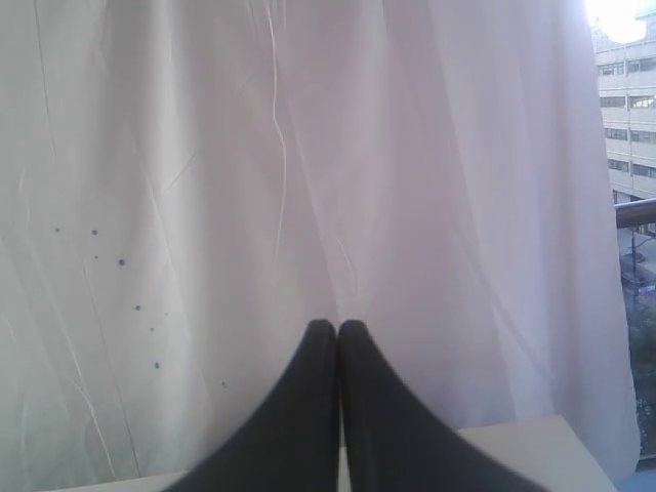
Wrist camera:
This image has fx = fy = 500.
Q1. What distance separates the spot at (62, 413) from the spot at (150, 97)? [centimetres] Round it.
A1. 57

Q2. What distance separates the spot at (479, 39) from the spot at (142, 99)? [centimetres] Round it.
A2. 50

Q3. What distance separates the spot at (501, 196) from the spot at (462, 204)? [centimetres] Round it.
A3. 6

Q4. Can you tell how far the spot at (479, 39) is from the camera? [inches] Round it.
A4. 28

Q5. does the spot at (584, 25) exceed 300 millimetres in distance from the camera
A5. yes

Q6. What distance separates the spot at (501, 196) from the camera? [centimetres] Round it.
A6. 76

